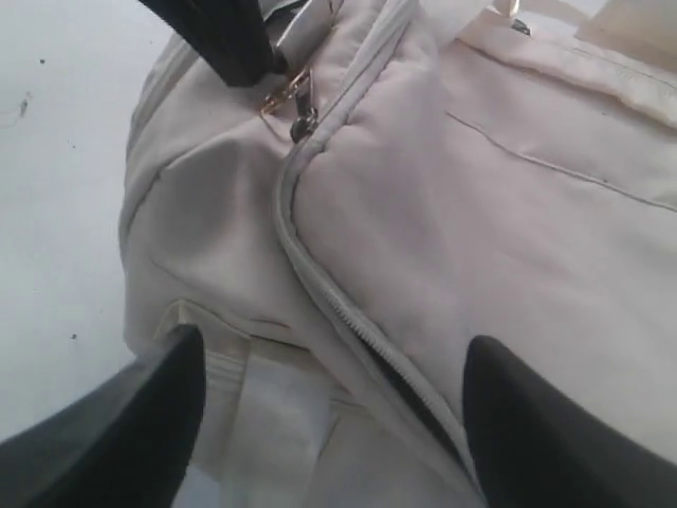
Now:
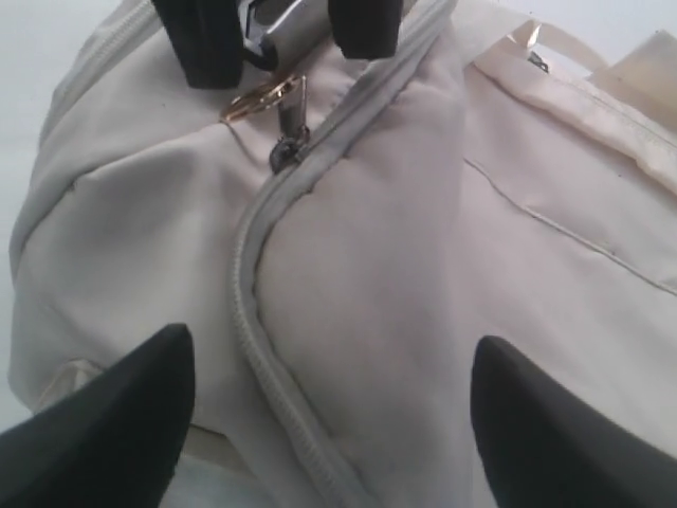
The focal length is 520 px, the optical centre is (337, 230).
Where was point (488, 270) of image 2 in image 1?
[494, 211]
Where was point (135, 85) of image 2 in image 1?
[189, 99]
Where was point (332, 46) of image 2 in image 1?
[329, 45]
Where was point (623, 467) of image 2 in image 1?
on the gripper
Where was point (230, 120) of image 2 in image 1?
[263, 113]
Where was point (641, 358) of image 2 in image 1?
[641, 266]
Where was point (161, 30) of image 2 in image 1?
[200, 56]
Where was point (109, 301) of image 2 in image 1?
[195, 252]
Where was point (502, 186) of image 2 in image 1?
[499, 139]
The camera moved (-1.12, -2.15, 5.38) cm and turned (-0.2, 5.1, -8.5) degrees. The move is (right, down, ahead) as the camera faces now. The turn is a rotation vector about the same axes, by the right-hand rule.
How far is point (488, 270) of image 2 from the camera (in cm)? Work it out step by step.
In image 1: (494, 211)
Lens distortion: small
Without the rotation = (494, 211) rotated by (0.2, -5.1, 8.5) degrees = (446, 229)
Parallax in x = 446 - 488 = -42 px
Pixels from centre = 446 - 337 = 109 px
Depth = (focal length × move right - pixels from centre × move ahead) / parallax = (520 × (-1.12) - 109 × 5.38) / (-42) = (-582.4 - 586.42) / (-42) = -1168.82 / (-42) = 27.8 cm
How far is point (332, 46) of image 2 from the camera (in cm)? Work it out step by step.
In image 1: (329, 45)
Lens distortion: small
Without the rotation = (329, 45) rotated by (0.2, -5.1, 8.5) degrees = (310, 40)
Parallax in x = 310 - 332 = -22 px
Pixels from centre = 310 - 337 = -27 px
Depth = (focal length × move right - pixels from centre × move ahead) / parallax = (520 × (-1.12) - (-27) × 5.38) / (-22) = (-582.4 - (-145.26)) / (-22) = -437.14 / (-22) = 19.9 cm
